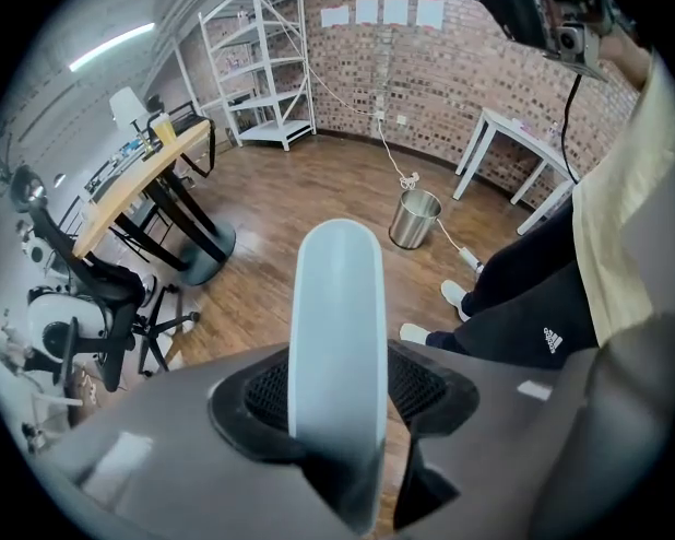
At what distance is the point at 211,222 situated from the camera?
112.3 cm

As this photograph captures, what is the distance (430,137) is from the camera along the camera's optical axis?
1254 mm

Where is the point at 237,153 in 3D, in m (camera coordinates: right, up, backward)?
(-1.380, 1.573, -1.770)

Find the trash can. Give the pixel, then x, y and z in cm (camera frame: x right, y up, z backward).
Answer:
(413, 218), at (38.1, 26.0, -76.2)

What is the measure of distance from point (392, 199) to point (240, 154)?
6.730 ft

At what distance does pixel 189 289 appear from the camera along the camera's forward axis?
92.3 centimetres

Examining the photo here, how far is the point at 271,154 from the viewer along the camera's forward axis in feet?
5.38

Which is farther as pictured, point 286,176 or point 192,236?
point 286,176

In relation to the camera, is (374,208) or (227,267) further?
(374,208)

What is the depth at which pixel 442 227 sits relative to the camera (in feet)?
3.45

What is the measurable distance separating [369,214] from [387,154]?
1.01 m

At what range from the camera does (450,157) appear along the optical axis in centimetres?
131.0

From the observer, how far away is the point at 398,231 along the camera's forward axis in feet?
3.01

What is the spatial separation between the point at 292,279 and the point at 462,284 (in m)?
1.02

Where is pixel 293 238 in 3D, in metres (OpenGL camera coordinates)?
(-0.291, 0.204, -1.055)

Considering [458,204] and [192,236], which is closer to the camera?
[192,236]

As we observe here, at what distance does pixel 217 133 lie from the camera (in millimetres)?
1638

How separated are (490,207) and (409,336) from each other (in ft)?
4.93
